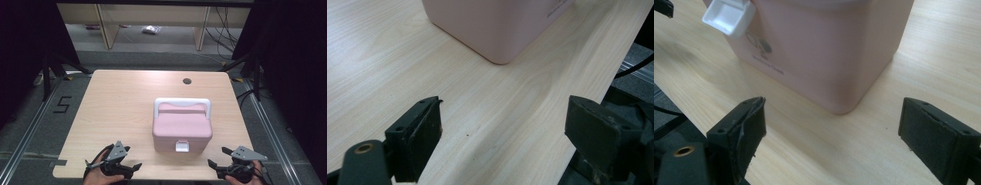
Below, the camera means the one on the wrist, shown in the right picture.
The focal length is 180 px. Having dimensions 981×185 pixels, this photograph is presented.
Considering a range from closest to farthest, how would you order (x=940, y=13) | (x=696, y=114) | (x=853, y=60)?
(x=853, y=60) → (x=696, y=114) → (x=940, y=13)

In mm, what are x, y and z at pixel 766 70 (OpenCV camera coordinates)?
(-68, -30, 237)

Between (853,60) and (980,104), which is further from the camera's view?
(980,104)

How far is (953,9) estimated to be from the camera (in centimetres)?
30.8

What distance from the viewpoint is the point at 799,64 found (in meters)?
0.169

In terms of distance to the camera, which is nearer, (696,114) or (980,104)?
(980,104)

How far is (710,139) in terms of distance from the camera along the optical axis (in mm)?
62

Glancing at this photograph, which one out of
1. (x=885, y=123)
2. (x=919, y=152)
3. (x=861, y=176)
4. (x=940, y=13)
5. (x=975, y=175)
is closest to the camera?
(x=975, y=175)

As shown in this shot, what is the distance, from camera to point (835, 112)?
0.650ft

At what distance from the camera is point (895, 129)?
0.606 feet

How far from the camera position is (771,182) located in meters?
0.163

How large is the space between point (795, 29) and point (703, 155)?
0.345 ft

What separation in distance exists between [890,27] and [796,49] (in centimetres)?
9.0

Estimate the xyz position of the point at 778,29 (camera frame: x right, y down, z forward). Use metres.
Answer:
(-0.033, -0.053, 0.148)

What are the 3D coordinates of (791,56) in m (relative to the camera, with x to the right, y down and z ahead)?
(-0.025, -0.034, 0.168)

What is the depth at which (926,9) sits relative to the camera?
0.315 meters

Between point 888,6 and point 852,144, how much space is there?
0.128m

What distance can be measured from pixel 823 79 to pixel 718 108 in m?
0.149

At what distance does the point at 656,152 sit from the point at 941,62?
1.592 feet

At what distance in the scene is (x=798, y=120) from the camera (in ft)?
0.664

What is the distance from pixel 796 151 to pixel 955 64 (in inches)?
9.07

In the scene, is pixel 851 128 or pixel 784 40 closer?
pixel 784 40

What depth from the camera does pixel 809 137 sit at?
0.617ft
